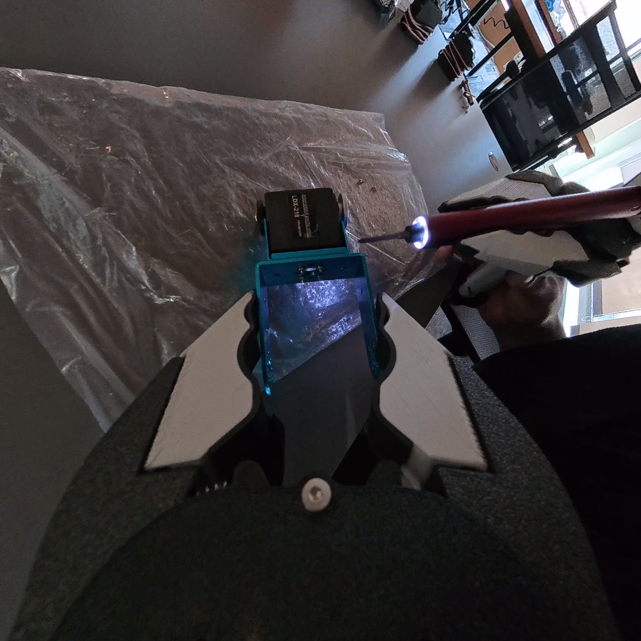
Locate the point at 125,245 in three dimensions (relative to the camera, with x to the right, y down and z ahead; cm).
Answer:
(-8.9, -3.4, 12.3)

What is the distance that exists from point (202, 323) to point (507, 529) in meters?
0.13

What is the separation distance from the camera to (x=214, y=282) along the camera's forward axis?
14.2 centimetres

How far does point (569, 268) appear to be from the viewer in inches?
6.79

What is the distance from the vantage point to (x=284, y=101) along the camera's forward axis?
202mm

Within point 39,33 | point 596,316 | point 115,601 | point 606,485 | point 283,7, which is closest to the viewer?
point 115,601

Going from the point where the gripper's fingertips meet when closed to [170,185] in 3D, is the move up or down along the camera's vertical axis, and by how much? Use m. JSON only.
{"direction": "up", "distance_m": 0.056}

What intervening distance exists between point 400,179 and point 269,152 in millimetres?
148

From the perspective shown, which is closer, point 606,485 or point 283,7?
point 606,485

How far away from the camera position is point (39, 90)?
11.8 centimetres

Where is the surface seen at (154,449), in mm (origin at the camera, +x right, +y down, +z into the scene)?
(-39, 30, 63)

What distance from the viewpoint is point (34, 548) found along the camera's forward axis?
0.289 feet

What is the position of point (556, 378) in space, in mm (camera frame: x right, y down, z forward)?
(214, 53, 244)

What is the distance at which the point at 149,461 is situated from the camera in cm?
6.1

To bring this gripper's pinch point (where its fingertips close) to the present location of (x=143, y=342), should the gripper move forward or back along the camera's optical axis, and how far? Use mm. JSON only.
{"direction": "back", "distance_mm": 35}

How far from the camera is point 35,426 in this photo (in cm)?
9.5

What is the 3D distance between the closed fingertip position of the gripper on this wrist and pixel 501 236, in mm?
116

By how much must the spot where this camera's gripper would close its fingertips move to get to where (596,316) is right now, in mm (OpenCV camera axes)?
(1938, -10, 1734)

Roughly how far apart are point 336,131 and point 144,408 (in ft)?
0.82

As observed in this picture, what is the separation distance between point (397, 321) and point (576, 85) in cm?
223.8

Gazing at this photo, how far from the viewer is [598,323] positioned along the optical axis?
1.81 metres

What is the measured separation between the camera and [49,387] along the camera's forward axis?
0.324 ft

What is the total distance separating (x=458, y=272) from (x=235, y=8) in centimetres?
29.7

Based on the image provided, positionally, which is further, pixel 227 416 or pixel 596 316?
pixel 596 316

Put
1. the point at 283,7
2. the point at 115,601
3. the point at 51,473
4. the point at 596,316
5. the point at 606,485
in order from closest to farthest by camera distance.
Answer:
the point at 115,601 < the point at 51,473 < the point at 606,485 < the point at 283,7 < the point at 596,316

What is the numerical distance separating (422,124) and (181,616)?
1.430ft

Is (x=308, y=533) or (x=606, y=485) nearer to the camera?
(x=308, y=533)
